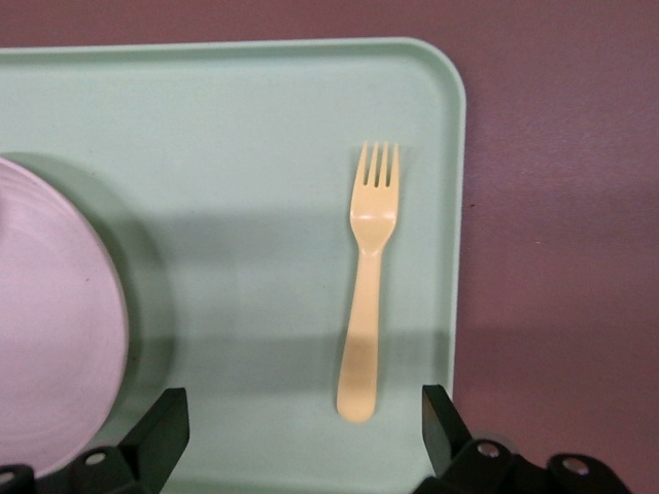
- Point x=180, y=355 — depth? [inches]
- 9.5 inches
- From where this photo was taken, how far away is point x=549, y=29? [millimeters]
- 202 millimeters
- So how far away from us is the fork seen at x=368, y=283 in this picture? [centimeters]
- 22.0 centimeters
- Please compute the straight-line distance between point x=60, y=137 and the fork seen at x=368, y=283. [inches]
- 7.8 inches
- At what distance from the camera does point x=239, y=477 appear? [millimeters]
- 249 millimeters
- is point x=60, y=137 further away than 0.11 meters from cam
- Yep
